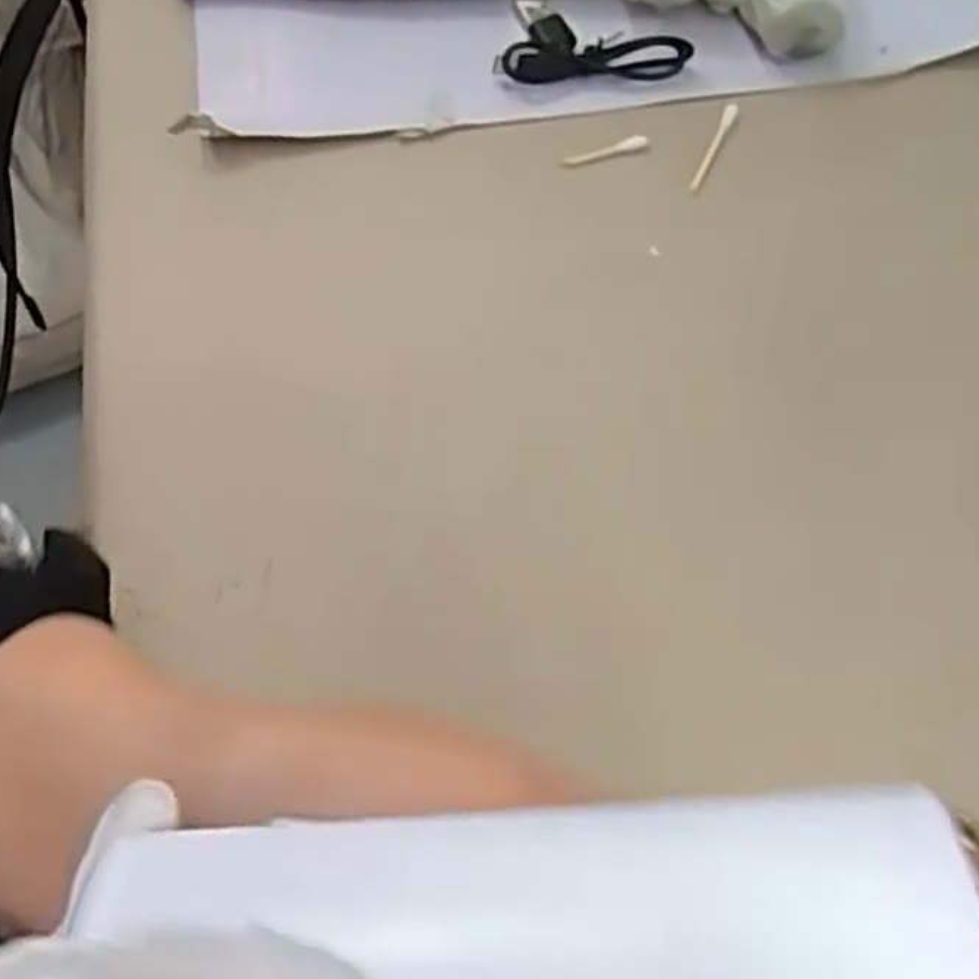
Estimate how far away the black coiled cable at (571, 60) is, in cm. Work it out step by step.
Edges: (504, 49), (695, 49)
Actual span ≈ 6.9 cm
Span in the image = 695 - 504 = 191 px
Focal length ≈ 1070 px
Depth = focal length * actual span / span in the image = 1070 * 6.9 / 191 = 38.7 cm
